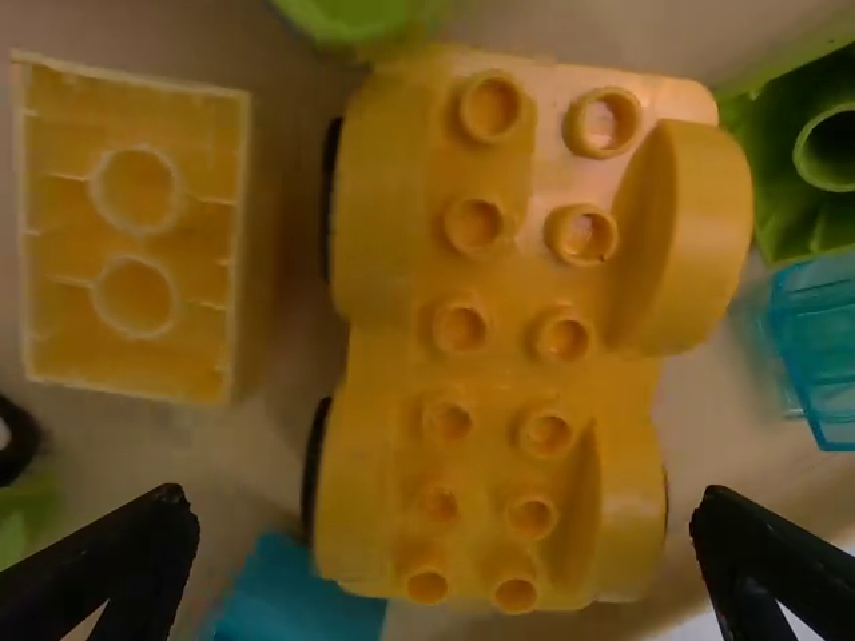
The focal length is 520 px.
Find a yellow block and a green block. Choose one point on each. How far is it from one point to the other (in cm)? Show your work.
Yellow block: pixel (194, 226), depth: about 7.8 cm
Green block: pixel (802, 199), depth: about 9.0 cm
Difference across the image: about 10.0 cm
Depth difference = 9.0 - 7.8 = 1.2 cm
Distance = sqrt(difference across the image^2 + depth difference^2) = sqrt(10.0^2 + 1.2^2) = 10.1 cm
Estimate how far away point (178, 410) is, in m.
0.110
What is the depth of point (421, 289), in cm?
8.0
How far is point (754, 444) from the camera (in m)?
0.114
